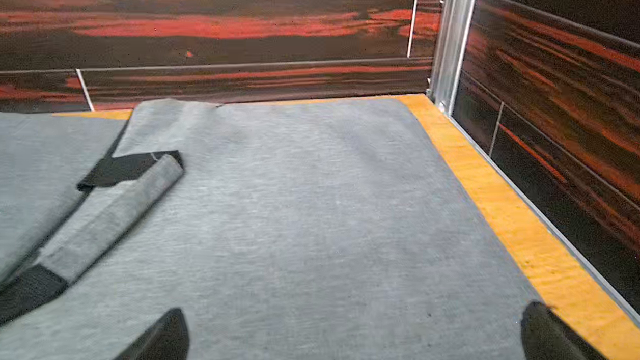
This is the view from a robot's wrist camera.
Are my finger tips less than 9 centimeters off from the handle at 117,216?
no
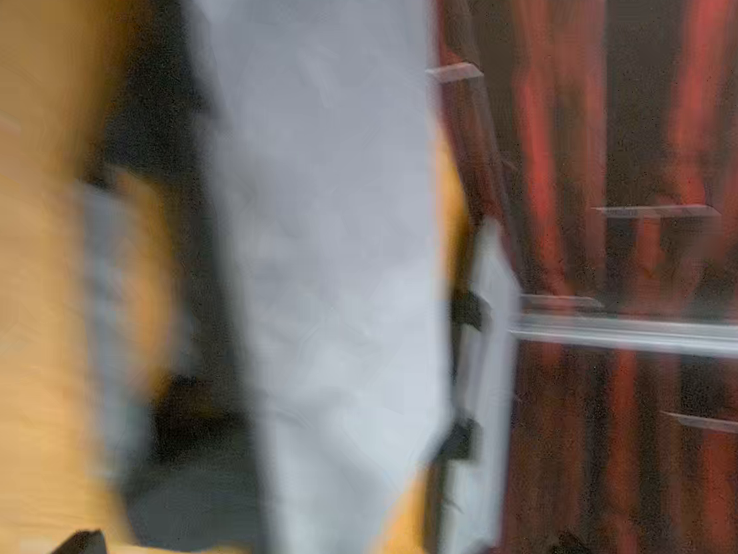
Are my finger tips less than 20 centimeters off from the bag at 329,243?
yes
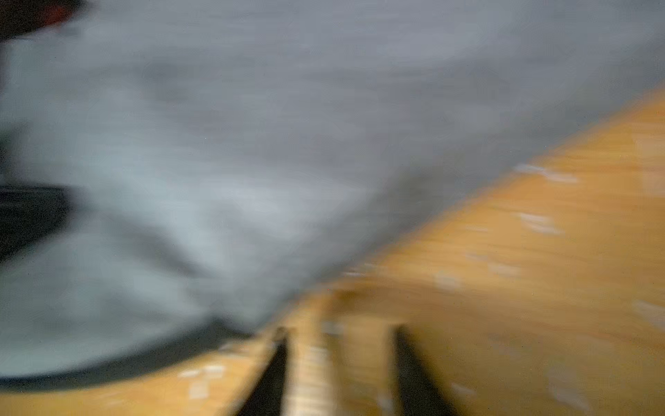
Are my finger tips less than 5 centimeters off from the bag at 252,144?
no
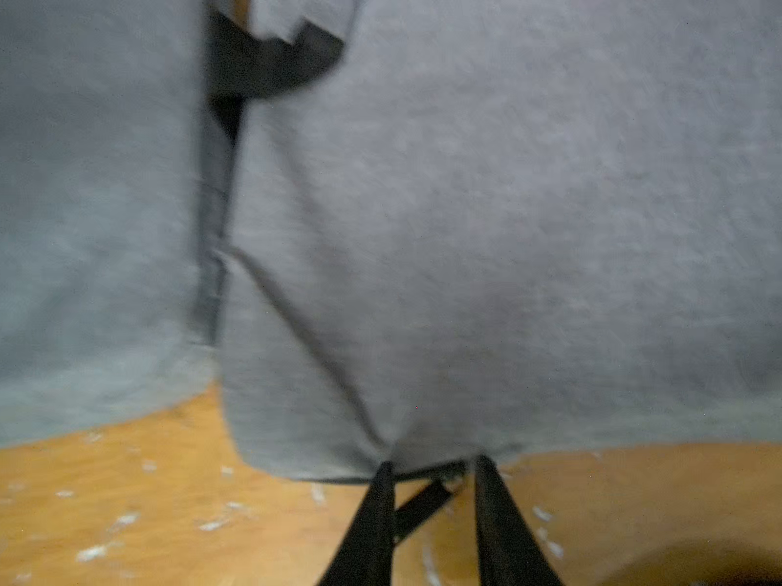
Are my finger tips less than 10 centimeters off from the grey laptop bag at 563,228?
yes
